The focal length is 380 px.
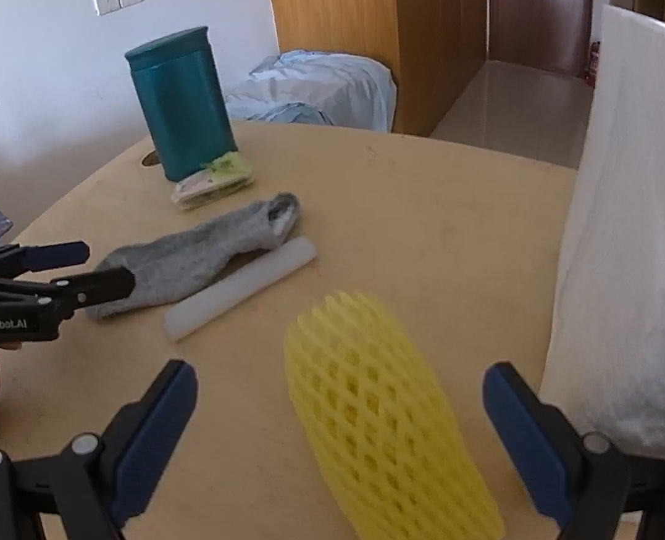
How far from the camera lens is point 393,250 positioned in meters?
0.247

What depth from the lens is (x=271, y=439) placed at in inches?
6.45

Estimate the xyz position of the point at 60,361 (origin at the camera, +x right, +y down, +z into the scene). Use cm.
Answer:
(-19.0, 6.6, 20.9)

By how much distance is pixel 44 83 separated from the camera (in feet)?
2.383

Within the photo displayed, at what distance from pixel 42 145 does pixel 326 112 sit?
89.3cm

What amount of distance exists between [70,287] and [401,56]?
1.503 meters

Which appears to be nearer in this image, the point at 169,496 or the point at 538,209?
the point at 169,496

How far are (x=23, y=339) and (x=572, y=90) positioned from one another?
11.474 feet

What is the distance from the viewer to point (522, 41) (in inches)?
110.17

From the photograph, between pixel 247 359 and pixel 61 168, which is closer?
pixel 247 359

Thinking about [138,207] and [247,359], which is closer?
[247,359]

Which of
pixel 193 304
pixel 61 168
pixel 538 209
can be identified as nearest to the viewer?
pixel 193 304

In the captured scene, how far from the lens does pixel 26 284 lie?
15.7 centimetres

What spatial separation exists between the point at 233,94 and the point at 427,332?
139.2 centimetres

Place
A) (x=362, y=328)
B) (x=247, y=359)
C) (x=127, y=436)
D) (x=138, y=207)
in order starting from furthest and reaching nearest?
(x=138, y=207)
(x=247, y=359)
(x=362, y=328)
(x=127, y=436)

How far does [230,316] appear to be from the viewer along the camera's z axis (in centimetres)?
22.3

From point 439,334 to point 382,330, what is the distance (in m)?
0.064

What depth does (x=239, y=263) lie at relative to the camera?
0.254 meters

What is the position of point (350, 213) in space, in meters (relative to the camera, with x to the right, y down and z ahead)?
(0.013, -0.042, 0.282)

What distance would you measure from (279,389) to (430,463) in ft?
0.305

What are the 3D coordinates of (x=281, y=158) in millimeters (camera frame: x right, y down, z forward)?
(-50, -110, 361)

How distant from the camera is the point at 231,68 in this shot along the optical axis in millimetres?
1336

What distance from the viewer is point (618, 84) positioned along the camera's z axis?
101 millimetres
